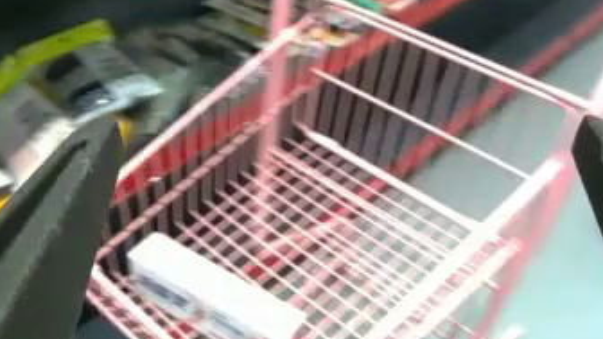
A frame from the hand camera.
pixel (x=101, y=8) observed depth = 43.0 inches
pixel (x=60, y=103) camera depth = 37.1 inches
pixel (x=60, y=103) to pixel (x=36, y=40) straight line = 7.2 inches
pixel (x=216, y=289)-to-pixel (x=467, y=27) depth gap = 49.7 inches
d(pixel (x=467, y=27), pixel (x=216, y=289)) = 59.3 inches
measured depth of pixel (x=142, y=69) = 39.8 inches
